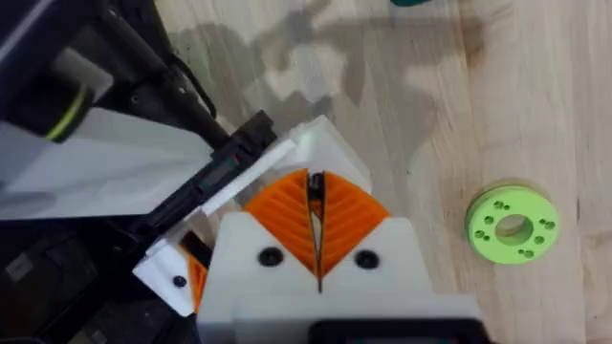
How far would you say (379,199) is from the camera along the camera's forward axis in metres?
0.399

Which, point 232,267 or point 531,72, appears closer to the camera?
point 232,267

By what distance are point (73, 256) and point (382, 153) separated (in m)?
1.543

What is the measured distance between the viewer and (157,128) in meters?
0.168

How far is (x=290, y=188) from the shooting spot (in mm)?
169

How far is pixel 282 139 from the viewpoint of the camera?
0.649ft

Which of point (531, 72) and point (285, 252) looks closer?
point (285, 252)

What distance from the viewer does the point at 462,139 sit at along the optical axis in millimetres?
364

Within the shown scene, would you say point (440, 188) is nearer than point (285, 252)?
No

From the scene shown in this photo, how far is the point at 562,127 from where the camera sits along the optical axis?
1.143 ft

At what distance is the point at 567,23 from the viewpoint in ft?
1.045

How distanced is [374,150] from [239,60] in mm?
172

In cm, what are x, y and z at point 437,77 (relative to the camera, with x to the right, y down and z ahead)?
(12.6, -8.9, 34.8)

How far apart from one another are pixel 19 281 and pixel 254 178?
1508 mm

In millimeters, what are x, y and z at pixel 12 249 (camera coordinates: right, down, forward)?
(-846, 237, 993)

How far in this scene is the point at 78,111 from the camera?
0.095 metres

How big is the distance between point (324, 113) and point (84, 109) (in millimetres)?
290

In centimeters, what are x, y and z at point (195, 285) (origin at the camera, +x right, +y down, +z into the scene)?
(-8.1, 8.4, 24.8)

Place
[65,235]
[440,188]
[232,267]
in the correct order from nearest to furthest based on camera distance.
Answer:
[232,267] < [440,188] < [65,235]

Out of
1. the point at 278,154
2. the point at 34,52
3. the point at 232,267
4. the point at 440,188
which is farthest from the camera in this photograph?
the point at 440,188

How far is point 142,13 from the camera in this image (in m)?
0.354

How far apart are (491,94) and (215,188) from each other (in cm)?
28.9

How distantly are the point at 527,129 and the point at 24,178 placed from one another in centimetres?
39.7
